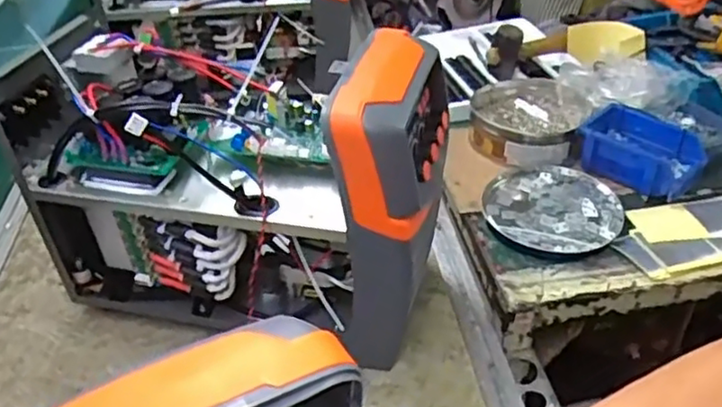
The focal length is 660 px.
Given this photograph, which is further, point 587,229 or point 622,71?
point 622,71

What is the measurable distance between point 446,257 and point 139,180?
425mm

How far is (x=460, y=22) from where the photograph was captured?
245.2cm

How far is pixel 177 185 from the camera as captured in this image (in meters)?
0.697

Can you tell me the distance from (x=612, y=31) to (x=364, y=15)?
65.6 centimetres

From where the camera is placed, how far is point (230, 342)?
35.3 centimetres

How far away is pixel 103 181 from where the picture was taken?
0.714m

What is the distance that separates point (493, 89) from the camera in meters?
1.163

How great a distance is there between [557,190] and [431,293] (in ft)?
0.905

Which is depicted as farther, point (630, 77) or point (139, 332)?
point (630, 77)

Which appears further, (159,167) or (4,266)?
(4,266)

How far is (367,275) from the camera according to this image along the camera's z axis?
679 millimetres

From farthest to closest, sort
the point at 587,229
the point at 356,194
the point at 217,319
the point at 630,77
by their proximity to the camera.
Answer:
the point at 630,77
the point at 587,229
the point at 217,319
the point at 356,194

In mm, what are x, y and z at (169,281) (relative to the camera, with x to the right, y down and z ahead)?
(-224, 91, 770)

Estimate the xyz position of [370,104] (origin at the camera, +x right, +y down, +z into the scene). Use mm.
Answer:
(8, -86, 575)

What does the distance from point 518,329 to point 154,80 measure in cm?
52.3

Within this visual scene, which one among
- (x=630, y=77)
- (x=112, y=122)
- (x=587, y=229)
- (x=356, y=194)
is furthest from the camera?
(x=630, y=77)

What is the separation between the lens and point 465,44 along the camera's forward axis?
4.527 ft

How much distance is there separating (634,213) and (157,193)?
0.644 metres

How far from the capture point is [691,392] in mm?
321

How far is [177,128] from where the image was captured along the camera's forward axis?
28.24 inches

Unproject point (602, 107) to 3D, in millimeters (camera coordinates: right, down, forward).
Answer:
(382, -152, 1041)

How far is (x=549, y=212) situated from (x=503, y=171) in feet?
0.414
